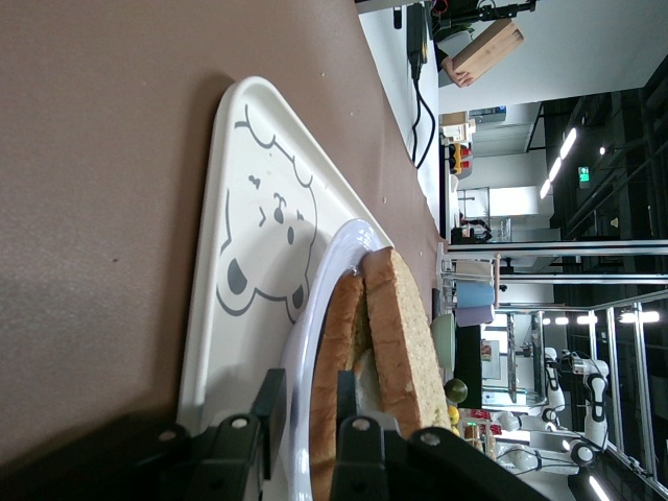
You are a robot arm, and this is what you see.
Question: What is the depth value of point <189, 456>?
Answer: I'd say 0.110 m.

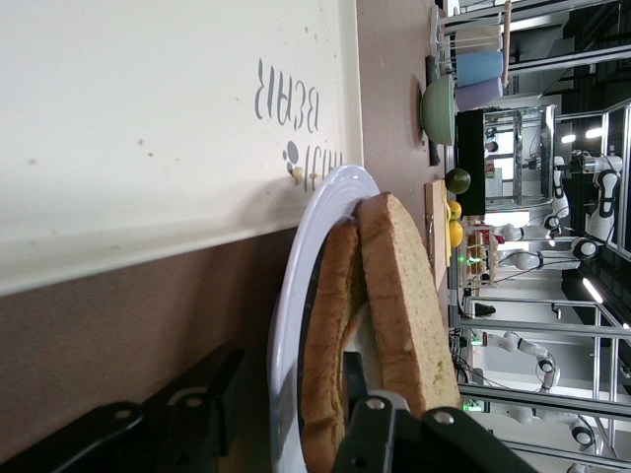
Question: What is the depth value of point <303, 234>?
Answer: I'd say 0.154 m.

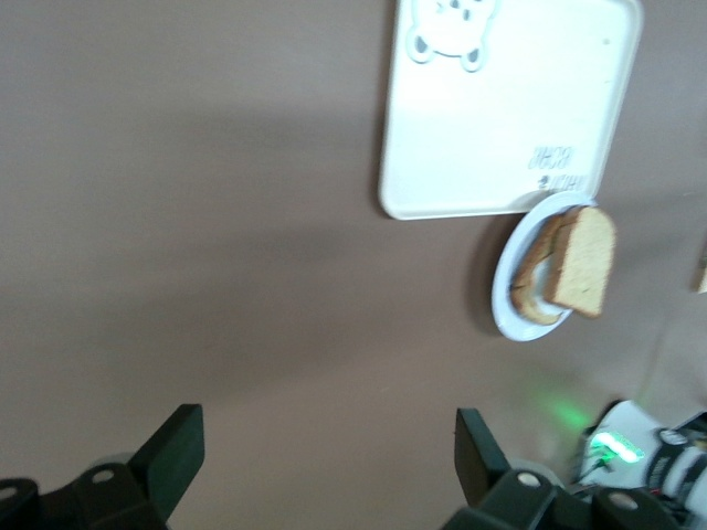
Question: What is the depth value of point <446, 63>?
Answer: I'd say 0.434 m.

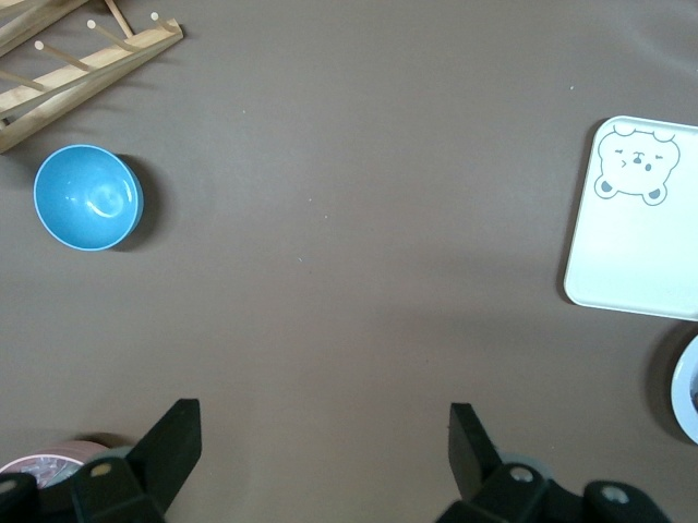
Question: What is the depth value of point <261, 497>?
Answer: I'd say 0.651 m.

